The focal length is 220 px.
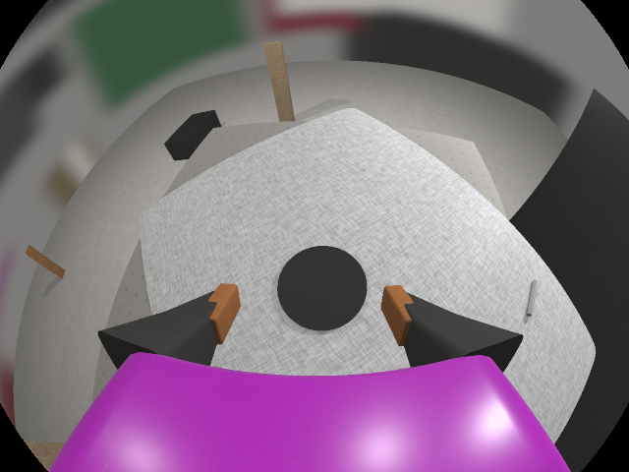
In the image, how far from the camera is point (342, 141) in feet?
1.08

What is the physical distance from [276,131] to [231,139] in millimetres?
88

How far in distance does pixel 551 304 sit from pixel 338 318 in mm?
285

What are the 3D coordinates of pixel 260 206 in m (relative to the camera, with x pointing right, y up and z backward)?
(-0.067, 0.037, -0.270)

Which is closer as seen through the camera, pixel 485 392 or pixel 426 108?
pixel 485 392

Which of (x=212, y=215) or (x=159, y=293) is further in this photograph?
(x=212, y=215)

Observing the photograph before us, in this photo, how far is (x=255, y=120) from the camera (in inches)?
82.61

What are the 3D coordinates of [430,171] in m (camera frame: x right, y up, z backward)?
(0.168, 0.093, -0.280)

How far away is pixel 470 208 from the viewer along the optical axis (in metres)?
0.24

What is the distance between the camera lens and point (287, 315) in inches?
7.60

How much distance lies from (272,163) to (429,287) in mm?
264

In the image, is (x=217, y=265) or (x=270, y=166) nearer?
(x=217, y=265)

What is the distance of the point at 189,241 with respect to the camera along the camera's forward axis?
0.25 metres

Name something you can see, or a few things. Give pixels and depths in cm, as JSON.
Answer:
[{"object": "coaster", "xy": [321, 288], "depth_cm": 20.4}]

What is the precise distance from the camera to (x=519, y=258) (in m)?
0.20

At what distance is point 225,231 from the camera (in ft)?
0.83

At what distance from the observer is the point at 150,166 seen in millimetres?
1938

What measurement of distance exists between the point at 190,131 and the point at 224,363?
7.245ft
